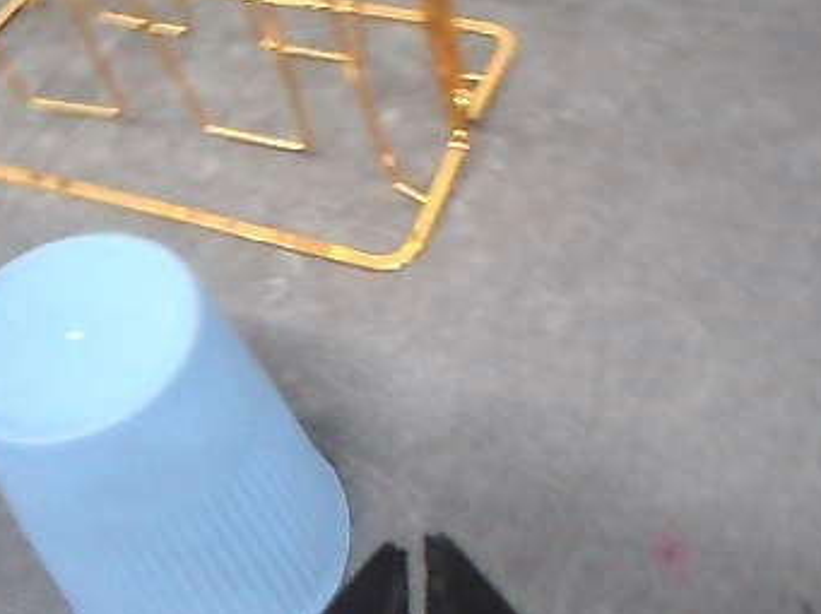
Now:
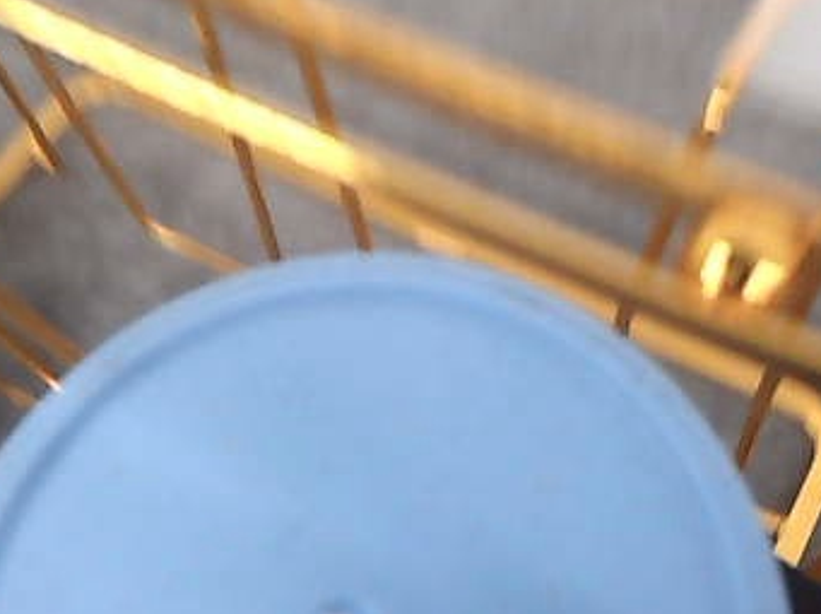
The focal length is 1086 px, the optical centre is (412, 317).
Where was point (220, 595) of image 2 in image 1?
moved
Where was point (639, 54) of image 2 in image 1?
out of view
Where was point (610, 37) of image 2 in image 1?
out of view
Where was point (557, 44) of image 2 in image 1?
out of view
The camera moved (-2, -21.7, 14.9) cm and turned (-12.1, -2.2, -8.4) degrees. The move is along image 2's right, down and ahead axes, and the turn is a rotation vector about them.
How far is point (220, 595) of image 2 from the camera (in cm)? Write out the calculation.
In image 1: it moved, so can't triangulate
Estimated depth ≈ 7.7 cm
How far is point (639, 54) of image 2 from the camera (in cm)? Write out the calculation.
In image 1: out of view, so can't triangulate
Estimated depth ≈ 30.5 cm
